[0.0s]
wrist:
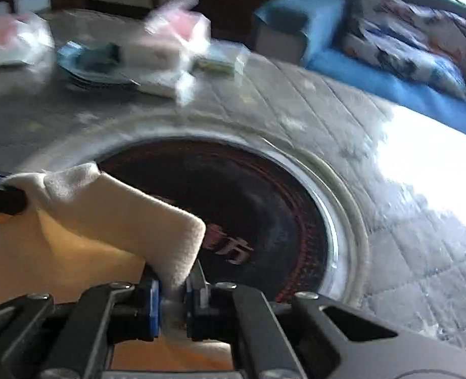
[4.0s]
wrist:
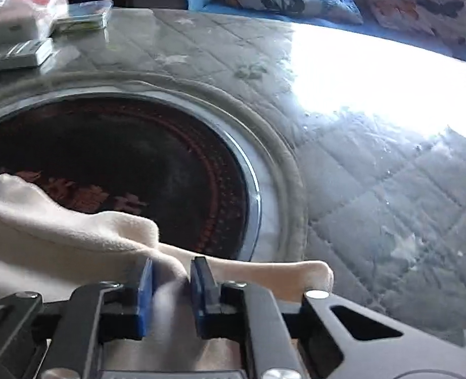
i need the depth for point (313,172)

I'd estimate 24.0cm.

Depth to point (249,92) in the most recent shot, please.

Point (249,92) in the most recent shot sits about 30.7cm away.

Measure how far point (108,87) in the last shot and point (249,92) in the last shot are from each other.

They're about 12.3cm apart.

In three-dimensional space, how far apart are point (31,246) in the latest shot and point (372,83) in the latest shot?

Just about 32.1cm.

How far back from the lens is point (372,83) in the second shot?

Maybe 33.9cm.

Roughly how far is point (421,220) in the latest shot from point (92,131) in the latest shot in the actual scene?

Close to 23.6cm.

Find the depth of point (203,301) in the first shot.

Estimated at 9.9cm.

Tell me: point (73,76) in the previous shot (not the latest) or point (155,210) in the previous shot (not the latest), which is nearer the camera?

Point (155,210) in the previous shot (not the latest) is closer.

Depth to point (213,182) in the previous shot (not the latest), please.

That's 33.8cm.

